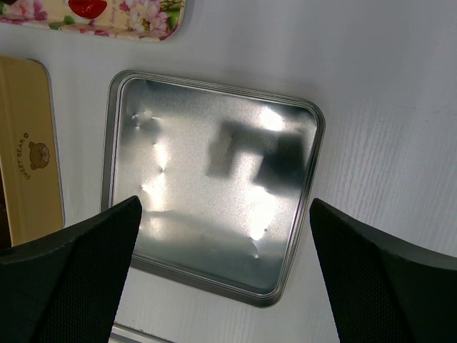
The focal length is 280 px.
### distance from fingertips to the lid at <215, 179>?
4.0 inches

